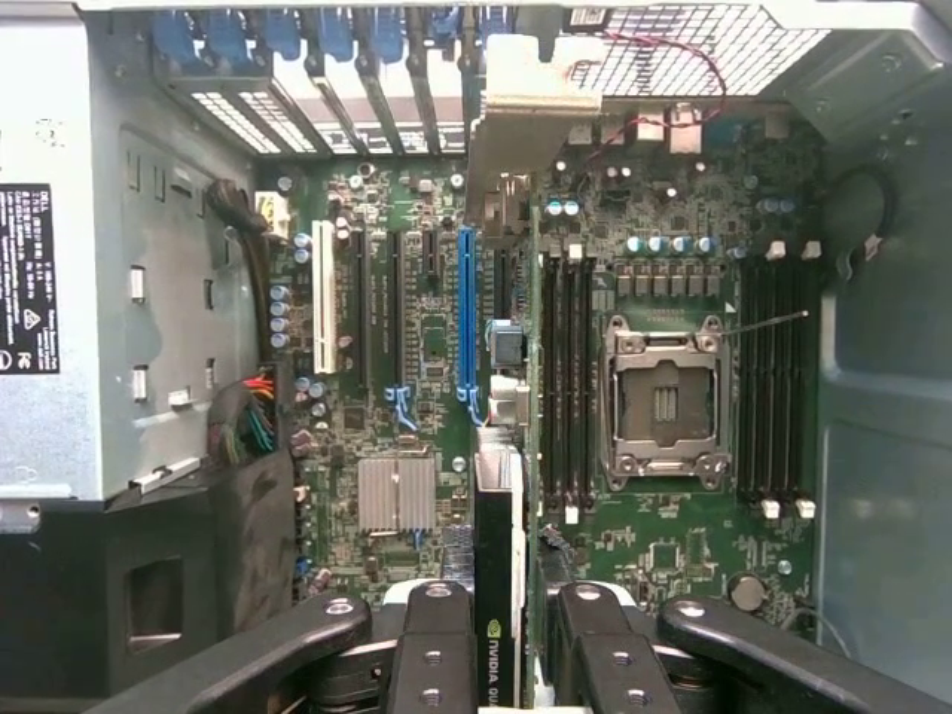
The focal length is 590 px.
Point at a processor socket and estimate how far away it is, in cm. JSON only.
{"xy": [665, 390], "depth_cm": 34.1}
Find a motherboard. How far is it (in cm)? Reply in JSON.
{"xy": [670, 327], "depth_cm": 34.2}
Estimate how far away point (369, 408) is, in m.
0.345
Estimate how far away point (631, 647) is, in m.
0.085
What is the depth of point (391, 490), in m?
0.342
